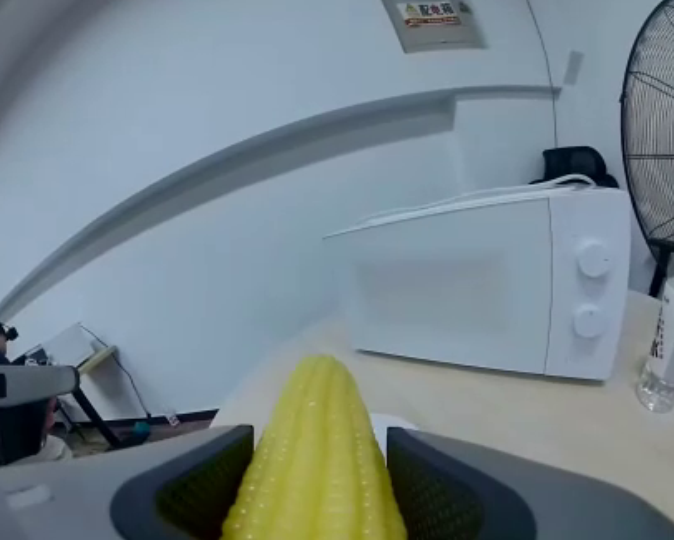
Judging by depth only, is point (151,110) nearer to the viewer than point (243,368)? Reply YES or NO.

YES.

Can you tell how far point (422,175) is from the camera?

Somewhere near 1.19 metres.

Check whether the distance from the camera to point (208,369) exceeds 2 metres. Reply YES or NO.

NO.

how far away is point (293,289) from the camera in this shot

It's 1.29 metres away.

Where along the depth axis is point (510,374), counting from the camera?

About 0.32 metres from the camera.

